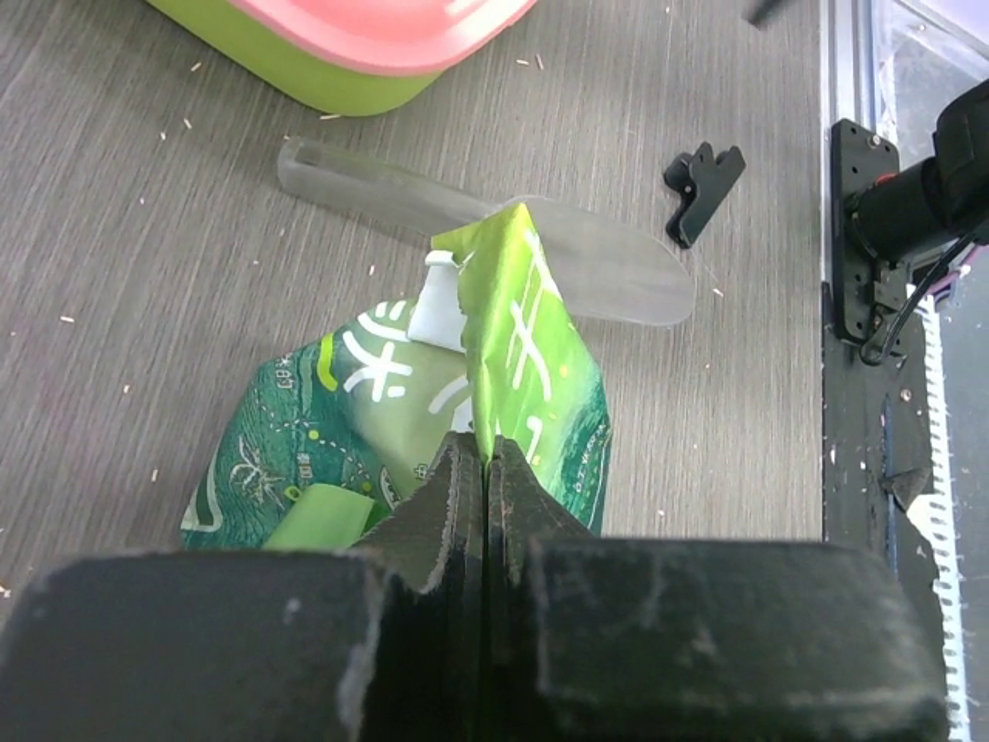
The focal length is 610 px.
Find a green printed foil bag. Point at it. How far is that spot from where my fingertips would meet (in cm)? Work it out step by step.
Where the fingertips would meet: at (482, 448), depth ≈ 14.9 cm
Green printed foil bag: at (351, 413), depth ≈ 16.6 cm
Ahead = object depth − fingertip depth = 16.6 − 14.9 = 1.7 cm
Right of the fingertips ≈ -3.6 cm
Down from the fingertips ≈ -0.7 cm
Straight-line distance = √(ahead² + right² + down²) = √(1.7² + (-3.6)² + (-0.7)²) = 4.0 cm
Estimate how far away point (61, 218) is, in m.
0.270
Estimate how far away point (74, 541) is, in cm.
24.4
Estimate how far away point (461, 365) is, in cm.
16.5
